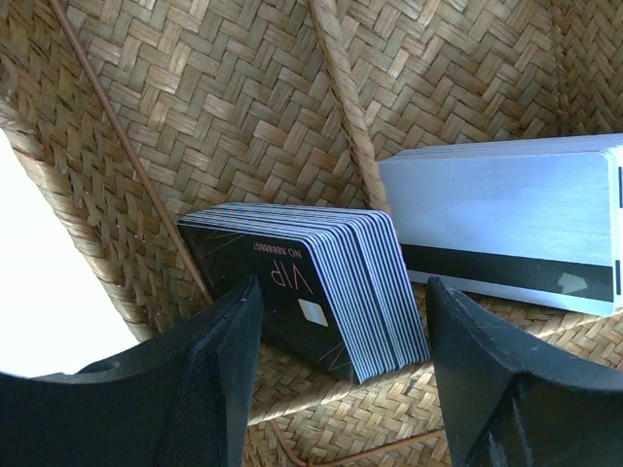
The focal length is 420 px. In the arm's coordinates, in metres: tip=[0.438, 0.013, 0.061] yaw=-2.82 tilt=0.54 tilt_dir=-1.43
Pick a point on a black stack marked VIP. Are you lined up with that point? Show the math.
Black stack marked VIP: at (305, 282)
Going straight down, the gripper lands at: (344, 288)
Offset right in the image ≈ -0.014 m
Offset up in the image ≈ 0.013 m
Image right, in the arm's axes = (cos(yaw), sin(yaw)) = (cos(-2.82), sin(-2.82)) = (-0.949, -0.316)
Image up, in the arm's axes = (-sin(yaw), cos(yaw)) = (0.316, -0.949)
Move = offset right × image right + offset up × image up = -0.014 × (-0.949, -0.316) + 0.013 × (0.316, -0.949) = (0.017, -0.008) m
Goal = tip + move = (0.438, 0.013) + (0.017, -0.008) = (0.455, 0.005) m
Distance to move = √(0.017² + (-0.008)²) = 0.019 m
Lined up (within 0.02 m)? 0.019 < 0.02, so yes
